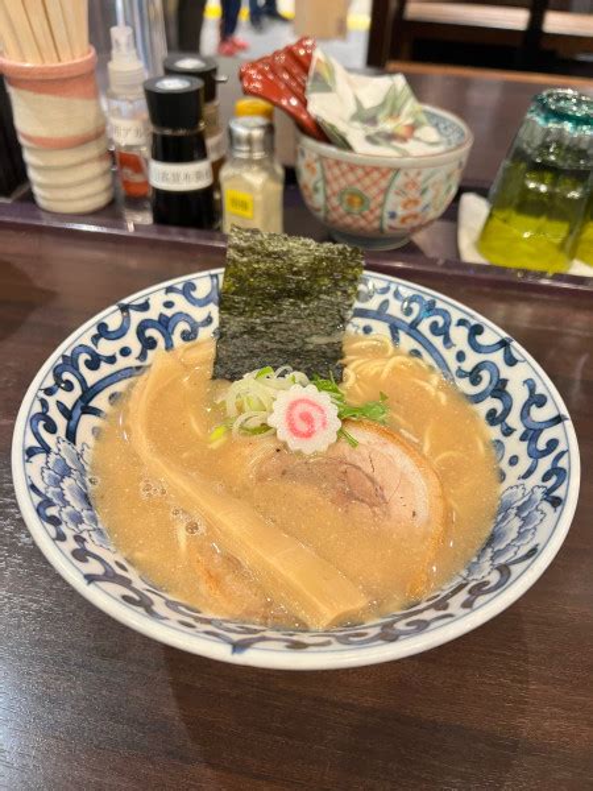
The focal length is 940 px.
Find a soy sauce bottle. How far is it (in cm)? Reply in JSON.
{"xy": [179, 153], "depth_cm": 66.5}
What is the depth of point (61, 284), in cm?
65.2
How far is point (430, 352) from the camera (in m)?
0.585
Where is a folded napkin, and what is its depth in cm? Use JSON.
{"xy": [368, 111], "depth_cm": 70.0}
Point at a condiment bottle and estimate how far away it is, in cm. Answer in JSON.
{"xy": [128, 123], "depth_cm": 70.5}
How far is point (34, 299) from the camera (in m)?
0.638
